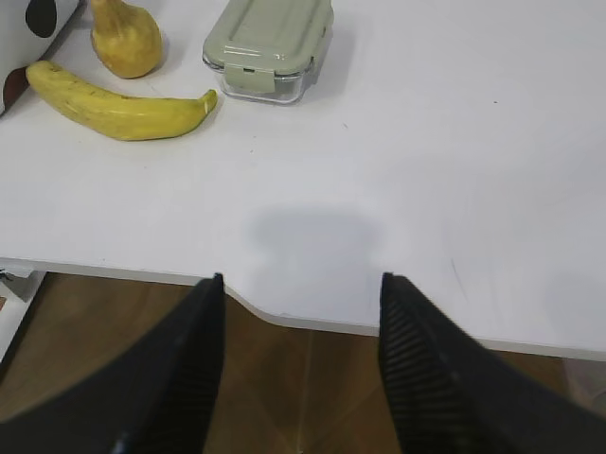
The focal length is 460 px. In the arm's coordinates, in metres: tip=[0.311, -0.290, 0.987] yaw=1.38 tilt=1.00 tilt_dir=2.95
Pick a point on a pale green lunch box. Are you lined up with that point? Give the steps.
Pale green lunch box: at (266, 46)
Going straight down, the gripper lands at: (294, 426)
Offset right in the image ~ -0.025 m
Offset up in the image ~ 0.302 m
Image right, in the arm's axes = (cos(yaw), sin(yaw)) = (cos(1.38), sin(1.38)) = (0.190, 0.982)
Image up, in the arm's axes = (-sin(yaw), cos(yaw)) = (-0.982, 0.190)
Move = offset right * image right + offset up * image up = -0.025 * (0.190, 0.982) + 0.302 * (-0.982, 0.190) = (-0.301, 0.033) m
Goal = tip + move = (0.311, -0.290) + (-0.301, 0.033) = (0.010, -0.257) m
Distance to move = sqrt((-0.301)**2 + 0.033**2) = 0.303 m
Lined up (within 0.02 m)? 0.303 >= 0.02, so no
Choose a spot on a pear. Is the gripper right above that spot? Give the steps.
Pear: at (127, 38)
Going straight down, the gripper lands at: (294, 426)
Offset right in the image ~ -0.158 m
Offset up in the image ~ 0.336 m
Image right, in the arm's axes = (cos(yaw), sin(yaw)) = (cos(1.38), sin(1.38)) = (0.190, 0.982)
Image up, in the arm's axes = (-sin(yaw), cos(yaw)) = (-0.982, 0.190)
Move = offset right * image right + offset up * image up = -0.158 * (0.190, 0.982) + 0.336 * (-0.982, 0.190) = (-0.360, -0.091) m
Goal = tip + move = (0.311, -0.290) + (-0.360, -0.091) = (-0.049, -0.381) m
Distance to move = sqrt((-0.360)**2 + (-0.091)**2) = 0.371 m
Lined up (within 0.02 m)? 0.371 >= 0.02, so no
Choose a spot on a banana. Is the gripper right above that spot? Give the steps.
Banana: at (123, 117)
Going straight down, the gripper lands at: (294, 426)
Offset right in the image ~ -0.149 m
Offset up in the image ~ 0.247 m
Image right, in the arm's axes = (cos(yaw), sin(yaw)) = (cos(1.38), sin(1.38)) = (0.190, 0.982)
Image up, in the arm's axes = (-sin(yaw), cos(yaw)) = (-0.982, 0.190)
Move = offset right * image right + offset up * image up = -0.149 * (0.190, 0.982) + 0.247 * (-0.982, 0.190) = (-0.271, -0.099) m
Goal = tip + move = (0.311, -0.290) + (-0.271, -0.099) = (0.040, -0.389) m
Distance to move = sqrt((-0.271)**2 + (-0.099)**2) = 0.289 m
Lined up (within 0.02 m)? 0.289 >= 0.02, so no
